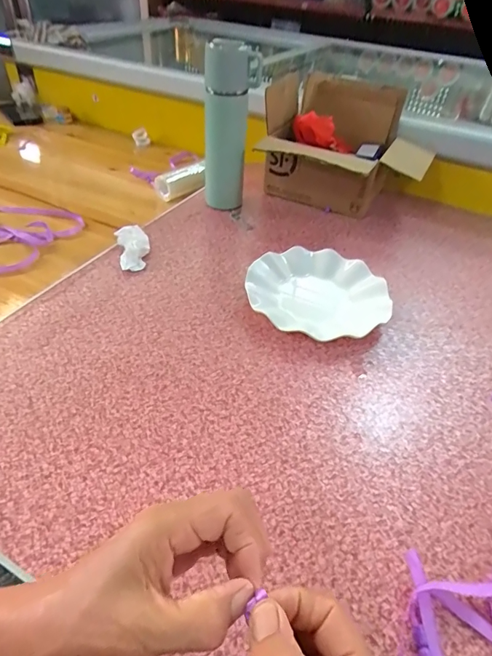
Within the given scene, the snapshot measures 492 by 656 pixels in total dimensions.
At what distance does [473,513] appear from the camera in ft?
1.15

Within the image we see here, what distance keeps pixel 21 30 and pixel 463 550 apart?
1437 millimetres

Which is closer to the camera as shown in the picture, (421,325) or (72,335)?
(72,335)

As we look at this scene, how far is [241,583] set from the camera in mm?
212

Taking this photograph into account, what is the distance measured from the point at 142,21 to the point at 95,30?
14.78 inches

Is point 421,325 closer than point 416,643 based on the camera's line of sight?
No

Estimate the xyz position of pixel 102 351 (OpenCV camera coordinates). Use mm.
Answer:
(-161, 27, 460)

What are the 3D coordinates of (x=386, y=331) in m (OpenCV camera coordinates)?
(0.176, 0.004, 0.512)

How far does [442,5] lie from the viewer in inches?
58.18

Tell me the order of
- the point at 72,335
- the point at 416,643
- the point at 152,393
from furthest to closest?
the point at 72,335, the point at 152,393, the point at 416,643

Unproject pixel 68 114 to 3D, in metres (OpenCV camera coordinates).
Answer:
(-0.447, -0.539, 1.034)

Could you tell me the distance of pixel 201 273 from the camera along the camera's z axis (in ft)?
1.89

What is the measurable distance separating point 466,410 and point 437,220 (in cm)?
42.4

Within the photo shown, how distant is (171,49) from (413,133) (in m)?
1.45

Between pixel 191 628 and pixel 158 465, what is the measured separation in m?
0.18

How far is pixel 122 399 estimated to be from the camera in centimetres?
41.4

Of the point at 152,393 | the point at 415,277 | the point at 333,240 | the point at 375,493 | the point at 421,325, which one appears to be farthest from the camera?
the point at 333,240

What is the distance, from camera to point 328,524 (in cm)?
33.6

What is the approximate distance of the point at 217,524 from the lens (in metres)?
0.23

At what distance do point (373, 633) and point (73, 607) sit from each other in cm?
20.5

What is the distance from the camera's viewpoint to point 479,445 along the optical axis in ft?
1.31

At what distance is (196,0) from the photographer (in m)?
1.77
